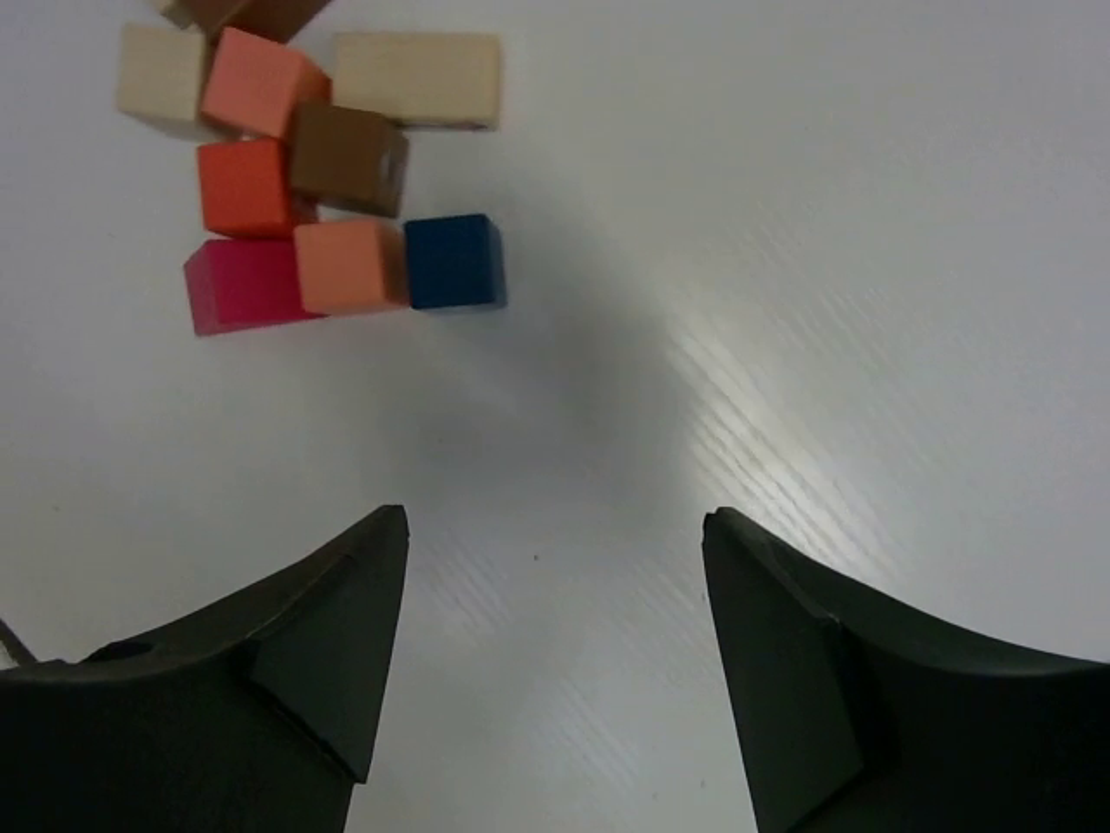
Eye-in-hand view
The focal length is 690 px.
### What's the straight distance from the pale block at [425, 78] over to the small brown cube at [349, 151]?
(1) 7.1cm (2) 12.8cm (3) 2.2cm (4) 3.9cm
4

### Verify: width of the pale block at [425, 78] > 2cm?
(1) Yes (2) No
1

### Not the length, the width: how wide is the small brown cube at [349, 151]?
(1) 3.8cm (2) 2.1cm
1

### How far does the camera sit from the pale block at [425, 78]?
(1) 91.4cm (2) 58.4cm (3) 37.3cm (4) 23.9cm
4

